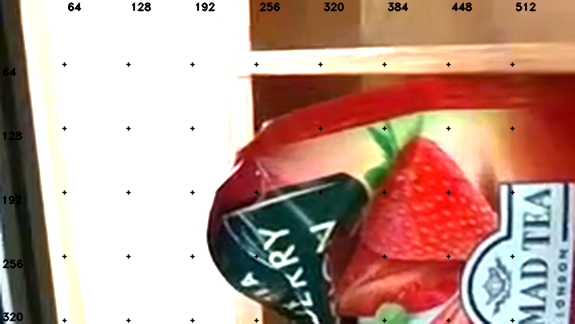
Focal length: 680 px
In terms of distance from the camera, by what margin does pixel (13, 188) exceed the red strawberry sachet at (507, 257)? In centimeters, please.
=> 16.4
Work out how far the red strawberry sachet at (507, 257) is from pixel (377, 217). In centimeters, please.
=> 2.1
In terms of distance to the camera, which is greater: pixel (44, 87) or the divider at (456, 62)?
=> pixel (44, 87)
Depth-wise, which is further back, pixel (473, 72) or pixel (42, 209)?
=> pixel (42, 209)
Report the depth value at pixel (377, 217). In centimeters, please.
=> 10.3
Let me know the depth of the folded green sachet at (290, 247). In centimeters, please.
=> 9.4
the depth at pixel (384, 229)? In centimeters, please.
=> 10.3
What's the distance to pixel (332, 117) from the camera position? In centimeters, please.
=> 9.9
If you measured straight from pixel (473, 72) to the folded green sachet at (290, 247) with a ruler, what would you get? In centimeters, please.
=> 3.8
